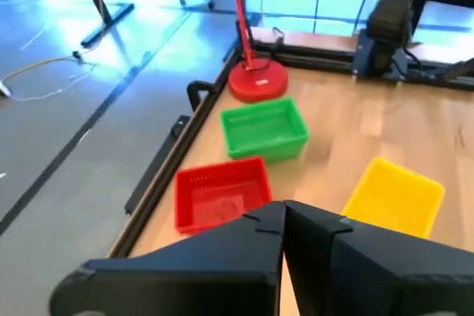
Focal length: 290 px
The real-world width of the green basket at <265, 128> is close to 16.0 cm.
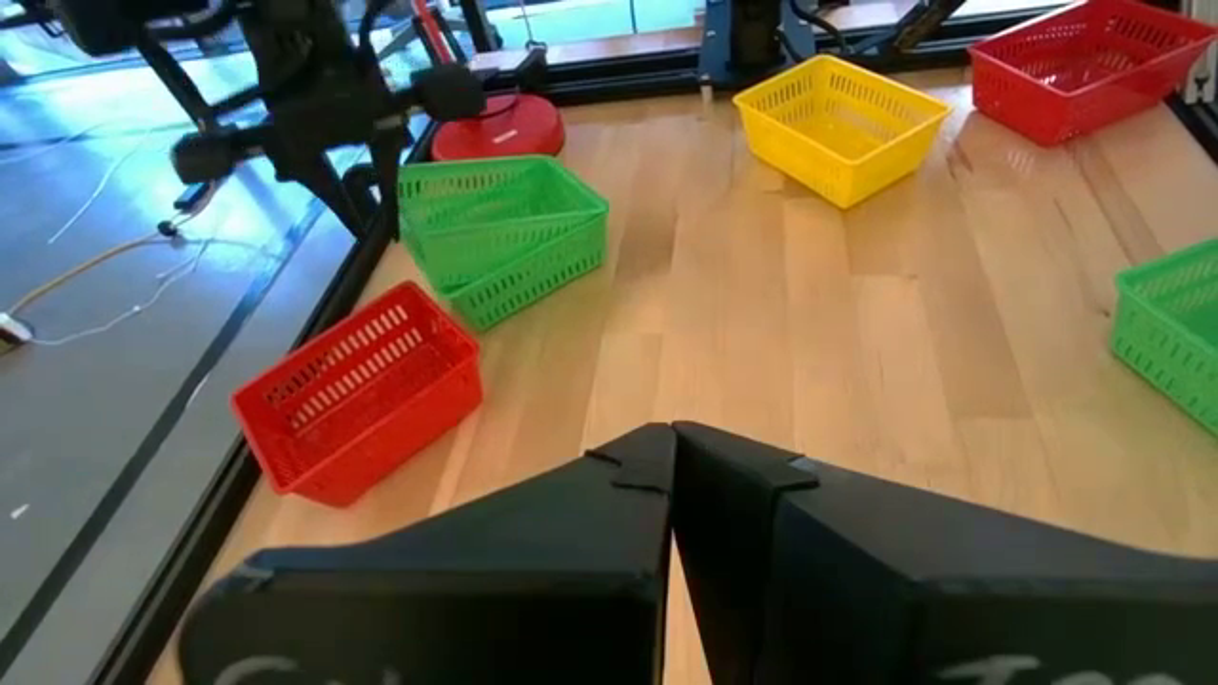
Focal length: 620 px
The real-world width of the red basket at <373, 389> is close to 15.7 cm.
